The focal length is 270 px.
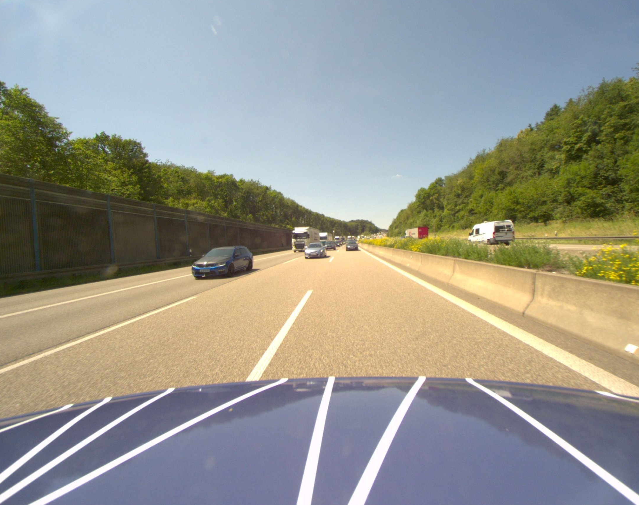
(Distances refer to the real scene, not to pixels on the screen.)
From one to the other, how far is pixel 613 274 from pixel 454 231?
6848cm

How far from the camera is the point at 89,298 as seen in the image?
32.0 feet

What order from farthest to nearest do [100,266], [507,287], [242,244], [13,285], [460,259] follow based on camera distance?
1. [242,244]
2. [100,266]
3. [13,285]
4. [460,259]
5. [507,287]

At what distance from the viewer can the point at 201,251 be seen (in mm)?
27277

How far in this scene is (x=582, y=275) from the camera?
454 cm

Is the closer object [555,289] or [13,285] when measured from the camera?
[555,289]

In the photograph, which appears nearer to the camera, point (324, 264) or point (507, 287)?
point (507, 287)

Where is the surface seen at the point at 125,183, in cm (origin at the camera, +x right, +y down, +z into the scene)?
(-3297, -1188, 4724)

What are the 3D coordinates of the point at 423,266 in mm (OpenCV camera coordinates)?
(4484, 599, 11191)

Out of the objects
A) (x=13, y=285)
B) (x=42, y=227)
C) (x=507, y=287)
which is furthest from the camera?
(x=42, y=227)

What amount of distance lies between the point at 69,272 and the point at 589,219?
46019 millimetres

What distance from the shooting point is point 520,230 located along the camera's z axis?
2252 cm

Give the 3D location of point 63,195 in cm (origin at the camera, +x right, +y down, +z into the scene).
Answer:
(-1330, -298, 1459)

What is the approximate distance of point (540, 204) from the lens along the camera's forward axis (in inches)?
1600

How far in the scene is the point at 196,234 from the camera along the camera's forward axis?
2659cm

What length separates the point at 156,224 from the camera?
21294mm

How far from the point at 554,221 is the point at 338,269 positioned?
3582cm

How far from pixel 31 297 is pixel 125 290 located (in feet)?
9.79

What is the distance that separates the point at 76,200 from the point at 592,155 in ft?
184

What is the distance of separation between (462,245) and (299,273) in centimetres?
770

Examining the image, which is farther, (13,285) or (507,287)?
(13,285)

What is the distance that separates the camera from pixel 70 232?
1476cm

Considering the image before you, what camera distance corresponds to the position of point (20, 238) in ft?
41.2
